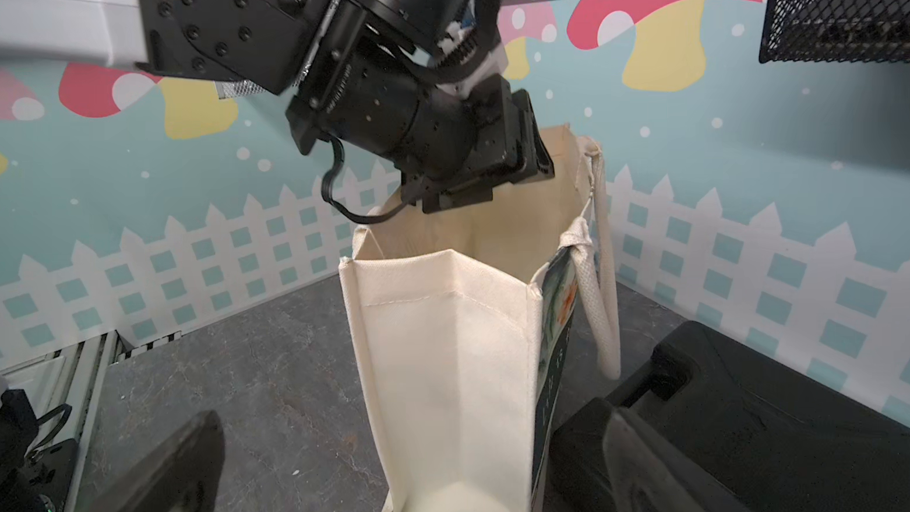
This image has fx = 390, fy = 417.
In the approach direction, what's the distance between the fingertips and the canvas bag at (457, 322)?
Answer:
Looks like 5.1 inches.
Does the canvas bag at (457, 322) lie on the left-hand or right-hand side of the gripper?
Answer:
I'd say right.
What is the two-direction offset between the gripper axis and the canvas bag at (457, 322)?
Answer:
It's 1.0 inches to the right and 3.0 inches down.
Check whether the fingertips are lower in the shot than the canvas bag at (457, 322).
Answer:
Yes.
